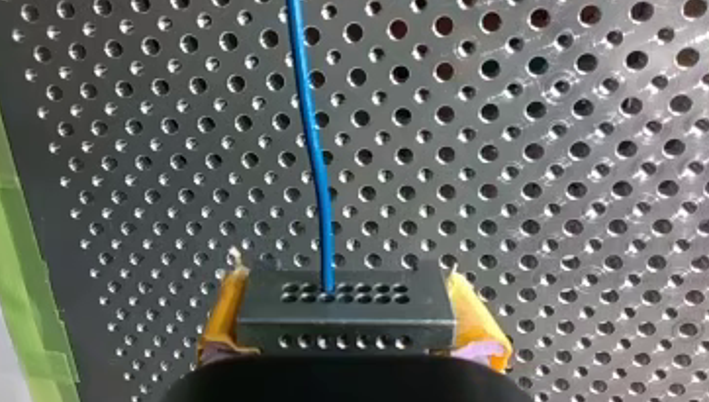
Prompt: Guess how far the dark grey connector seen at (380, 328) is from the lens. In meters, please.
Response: 0.10 m

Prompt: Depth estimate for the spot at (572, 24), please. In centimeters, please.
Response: 25 cm

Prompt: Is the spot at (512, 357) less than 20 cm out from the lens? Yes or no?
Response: no

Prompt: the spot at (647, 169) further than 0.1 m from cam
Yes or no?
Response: yes

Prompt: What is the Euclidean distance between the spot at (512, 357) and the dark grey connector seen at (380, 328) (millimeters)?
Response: 254 mm

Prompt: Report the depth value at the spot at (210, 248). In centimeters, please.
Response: 33 cm

